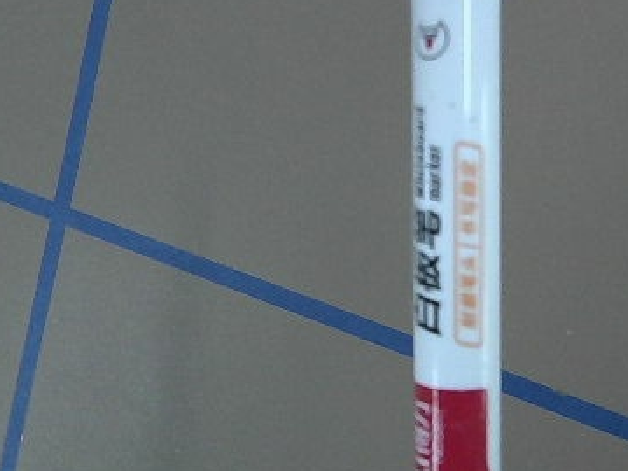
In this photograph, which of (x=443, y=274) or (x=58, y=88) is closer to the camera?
(x=443, y=274)

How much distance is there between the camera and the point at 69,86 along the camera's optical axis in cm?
42.9

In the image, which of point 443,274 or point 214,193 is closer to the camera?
point 443,274

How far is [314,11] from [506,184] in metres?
0.119

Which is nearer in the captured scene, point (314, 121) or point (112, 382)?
point (314, 121)

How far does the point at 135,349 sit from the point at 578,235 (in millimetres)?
233

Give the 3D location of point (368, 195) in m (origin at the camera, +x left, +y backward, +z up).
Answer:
(-0.025, -0.374, 0.019)

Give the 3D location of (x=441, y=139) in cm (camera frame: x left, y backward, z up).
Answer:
(-1.9, -12.0, 1.4)

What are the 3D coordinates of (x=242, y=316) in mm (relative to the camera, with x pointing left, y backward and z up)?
(35, -410, -39)

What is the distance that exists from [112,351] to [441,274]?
0.347 m

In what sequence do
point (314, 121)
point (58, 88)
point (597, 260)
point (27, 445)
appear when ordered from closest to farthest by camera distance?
1. point (597, 260)
2. point (314, 121)
3. point (58, 88)
4. point (27, 445)

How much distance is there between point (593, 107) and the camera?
0.329 metres

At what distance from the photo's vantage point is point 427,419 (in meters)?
0.126

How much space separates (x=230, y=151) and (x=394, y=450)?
0.163 meters

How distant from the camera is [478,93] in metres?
0.118

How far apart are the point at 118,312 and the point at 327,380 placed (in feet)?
0.391

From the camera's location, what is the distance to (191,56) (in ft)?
1.310

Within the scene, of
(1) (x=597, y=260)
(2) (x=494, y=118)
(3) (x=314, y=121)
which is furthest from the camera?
(3) (x=314, y=121)

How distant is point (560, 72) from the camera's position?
1.090 feet

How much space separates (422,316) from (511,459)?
0.874 feet

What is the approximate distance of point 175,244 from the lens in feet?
1.373

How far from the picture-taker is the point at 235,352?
41.4 cm

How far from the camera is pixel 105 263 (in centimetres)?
43.6
